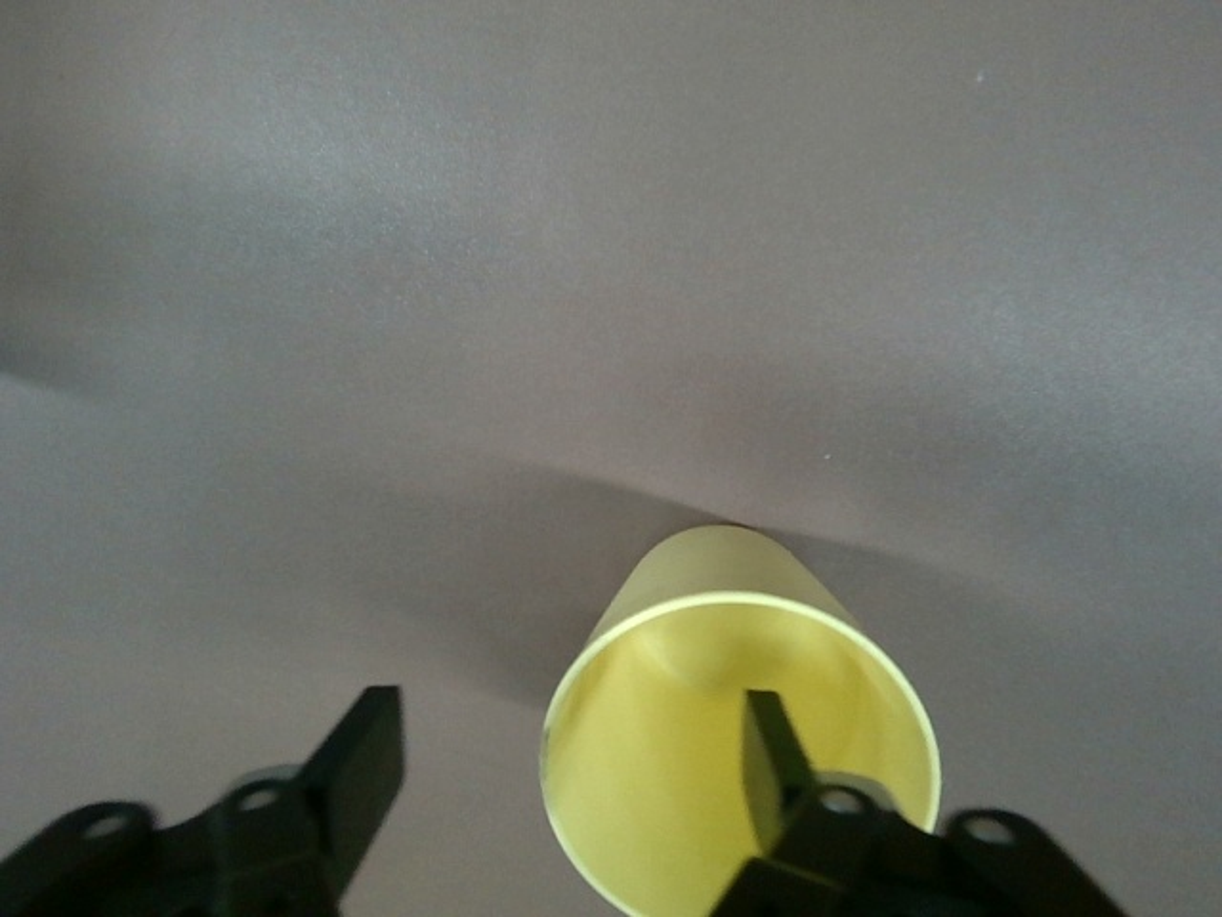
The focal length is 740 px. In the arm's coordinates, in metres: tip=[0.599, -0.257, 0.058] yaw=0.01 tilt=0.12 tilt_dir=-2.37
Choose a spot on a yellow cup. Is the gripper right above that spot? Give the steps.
Yellow cup: pixel (631, 696)
Where the gripper would land: (570, 746)
Offset right in the picture ≈ 0.011 m
Offset up in the picture ≈ -0.008 m (measured in the arm's xy plane; from this camera angle, the point appears above the landing spot)
Picture right, in the arm's axes = (cos(yaw), sin(yaw)) = (cos(0.01), sin(0.01)) = (1.000, 0.010)
Picture up, in the arm's axes = (-sin(yaw), cos(yaw)) = (-0.010, 1.000)
Move = offset right × picture right + offset up × picture up = 0.011 × (1.000, 0.010) + (-0.008) × (-0.010, 1.000) = (0.011, -0.008) m
New position = tip + move = (0.599, -0.257) + (0.011, -0.008) = (0.610, -0.265) m
Distance to move = √(0.011² + (-0.008)²) = 0.014 m
Lined up (within 0.02 m)? 0.014 < 0.02, so yes
